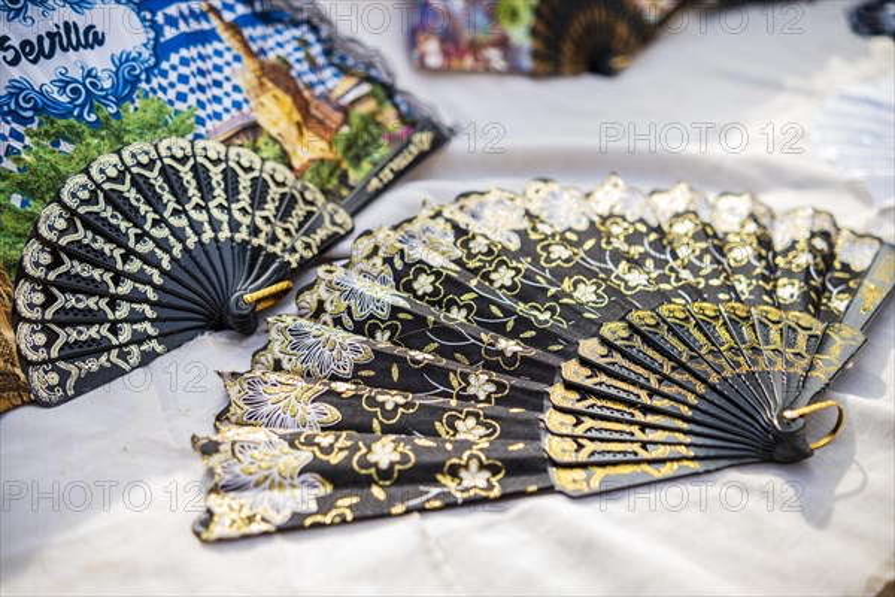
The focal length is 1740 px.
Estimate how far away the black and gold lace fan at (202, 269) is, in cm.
73.4
